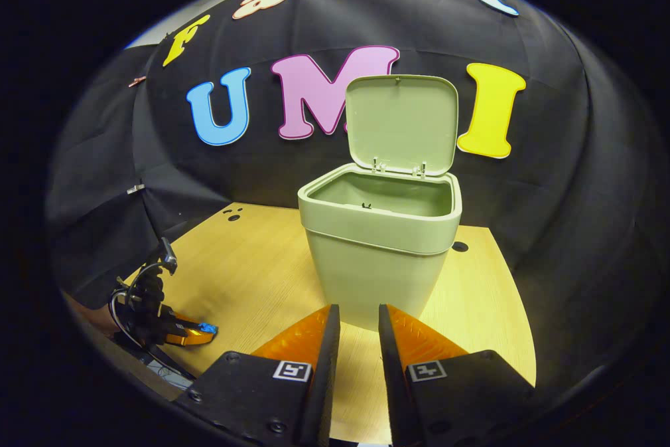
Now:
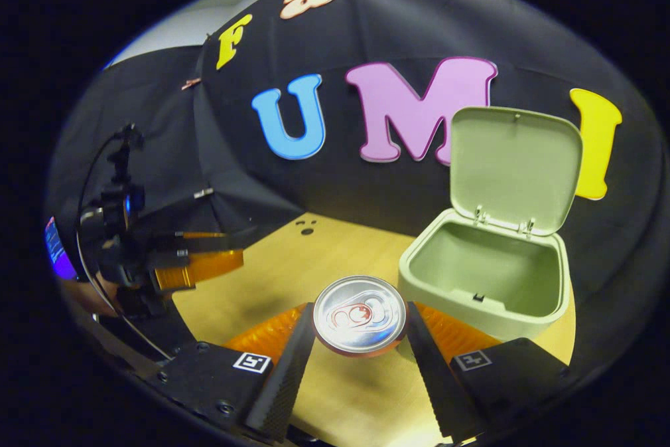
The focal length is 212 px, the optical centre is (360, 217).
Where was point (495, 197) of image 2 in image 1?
[388, 148]
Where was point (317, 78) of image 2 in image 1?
[247, 71]
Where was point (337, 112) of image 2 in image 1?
[260, 100]
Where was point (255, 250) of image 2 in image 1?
[185, 241]
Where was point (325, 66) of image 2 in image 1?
[256, 59]
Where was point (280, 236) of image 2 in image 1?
[208, 224]
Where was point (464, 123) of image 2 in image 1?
[356, 91]
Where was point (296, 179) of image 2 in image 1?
[222, 167]
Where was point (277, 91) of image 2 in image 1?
[211, 84]
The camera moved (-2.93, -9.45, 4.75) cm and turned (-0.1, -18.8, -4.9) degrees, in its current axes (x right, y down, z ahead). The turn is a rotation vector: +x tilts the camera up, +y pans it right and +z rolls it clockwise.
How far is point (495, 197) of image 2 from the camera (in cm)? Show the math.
In image 1: (388, 148)
Lens distortion: too large to triangulate
Depth by eye ≈ 26.6 cm
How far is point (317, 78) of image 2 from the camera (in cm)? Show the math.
In image 1: (247, 71)
Lens distortion: too large to triangulate
Depth by eye ≈ 43.3 cm
